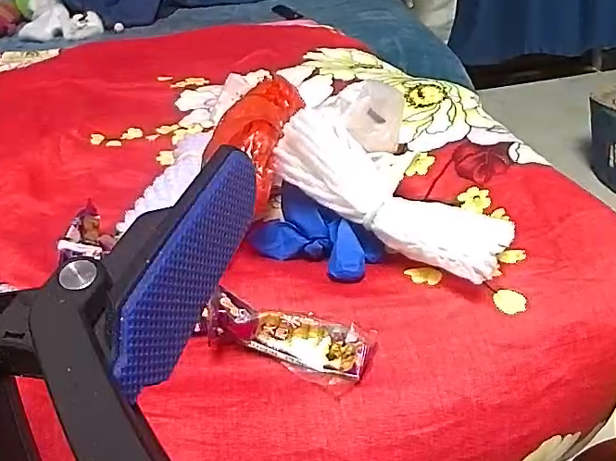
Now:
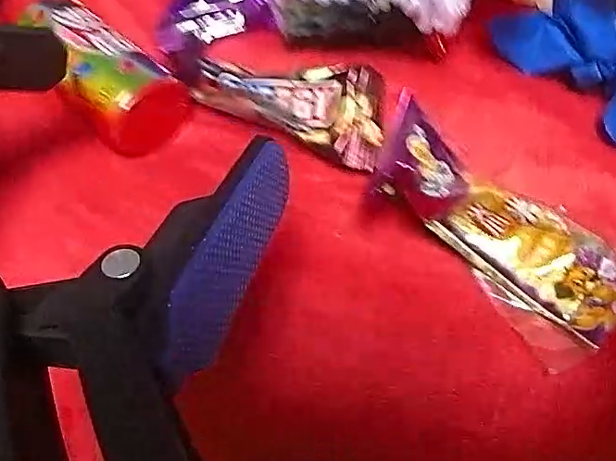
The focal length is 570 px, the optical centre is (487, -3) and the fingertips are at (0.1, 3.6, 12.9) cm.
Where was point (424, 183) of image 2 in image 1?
[235, 318]
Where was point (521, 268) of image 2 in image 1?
[304, 352]
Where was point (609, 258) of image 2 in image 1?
[349, 333]
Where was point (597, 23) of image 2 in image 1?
[308, 218]
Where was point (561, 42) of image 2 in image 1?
[293, 235]
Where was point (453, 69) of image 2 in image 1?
[236, 268]
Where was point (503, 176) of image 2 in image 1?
[278, 309]
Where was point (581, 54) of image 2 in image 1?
[306, 237]
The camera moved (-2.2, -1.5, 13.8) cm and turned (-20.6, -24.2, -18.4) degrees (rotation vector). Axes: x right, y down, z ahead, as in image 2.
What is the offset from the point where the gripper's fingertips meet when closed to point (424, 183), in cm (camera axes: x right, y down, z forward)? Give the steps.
Match in image 1: (235, 318)
Lens distortion: too large to triangulate
Depth ≈ 13.3 cm
Right of the camera ≈ -1.5 cm
Down from the camera ≈ 4.5 cm
Offset = (right, down, depth) − fingertips = (-1.5, 4.5, 13.3) − (0.1, 3.6, 12.9) = (-1.6, 0.9, 0.4) cm
If I closed now, would that point be between the fingertips? yes
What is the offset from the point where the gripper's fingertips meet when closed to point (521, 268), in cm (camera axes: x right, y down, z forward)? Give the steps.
Match in image 1: (304, 352)
Lens distortion: too large to triangulate
Depth ≈ 13.5 cm
Right of the camera ≈ 0.9 cm
Down from the camera ≈ 7.0 cm
Offset = (right, down, depth) − fingertips = (0.9, 7.0, 13.5) − (0.1, 3.6, 12.9) = (0.8, 3.4, 0.6) cm
If I closed now, would that point be between the fingertips? no
